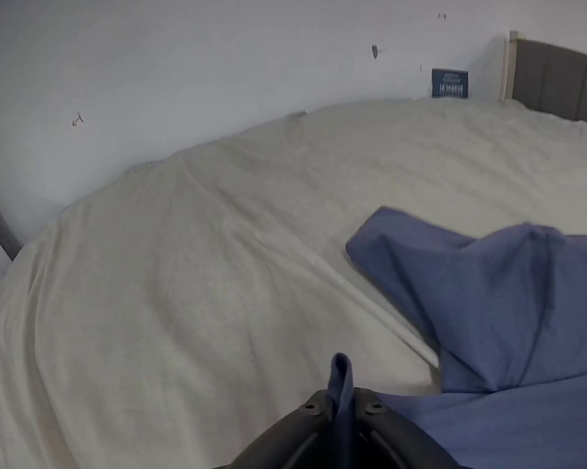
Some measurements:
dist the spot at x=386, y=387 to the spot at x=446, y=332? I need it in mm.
Just about 50 millimetres.
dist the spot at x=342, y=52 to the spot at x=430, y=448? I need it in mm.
Just about 906 millimetres.
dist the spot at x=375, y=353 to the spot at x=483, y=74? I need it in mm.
Just about 1167 millimetres.
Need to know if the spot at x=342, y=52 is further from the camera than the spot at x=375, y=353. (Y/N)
Y
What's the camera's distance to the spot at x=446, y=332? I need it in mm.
Estimated at 127 millimetres.
